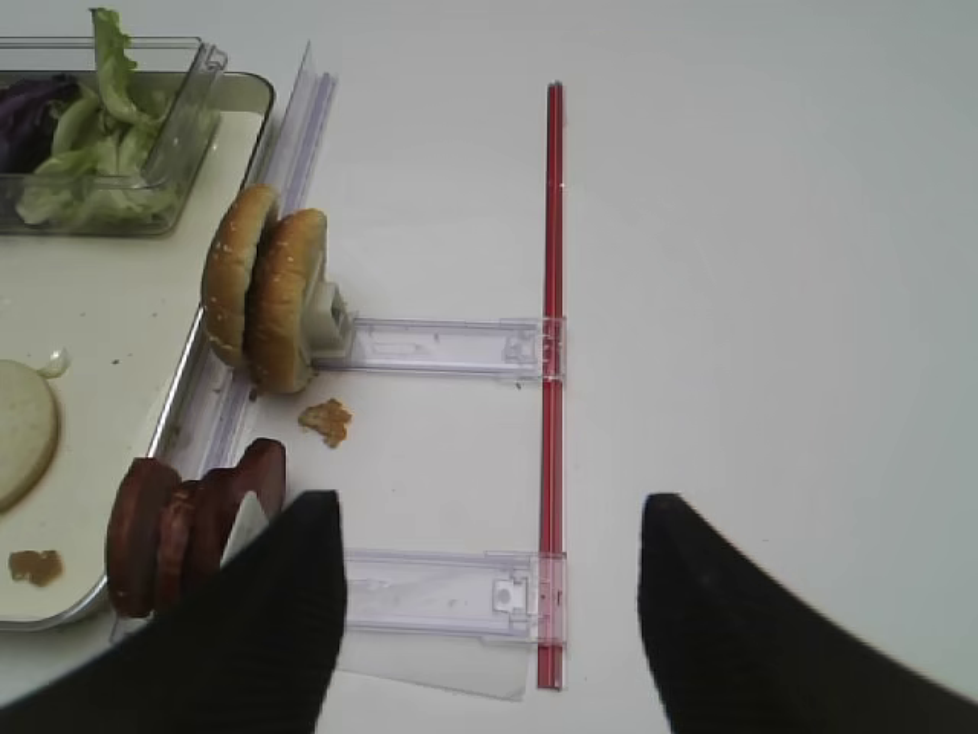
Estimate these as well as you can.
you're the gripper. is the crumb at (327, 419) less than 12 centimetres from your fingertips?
nope
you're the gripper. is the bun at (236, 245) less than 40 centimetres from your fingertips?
yep
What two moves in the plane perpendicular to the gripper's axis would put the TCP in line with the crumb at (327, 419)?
left 8.2 centimetres and down 10.0 centimetres
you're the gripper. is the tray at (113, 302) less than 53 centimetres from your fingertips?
yep
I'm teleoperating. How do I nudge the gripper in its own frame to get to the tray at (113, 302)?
left 21.0 centimetres, down 5.9 centimetres and forward 30.2 centimetres
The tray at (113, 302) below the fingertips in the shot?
nope
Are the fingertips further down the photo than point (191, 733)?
nope
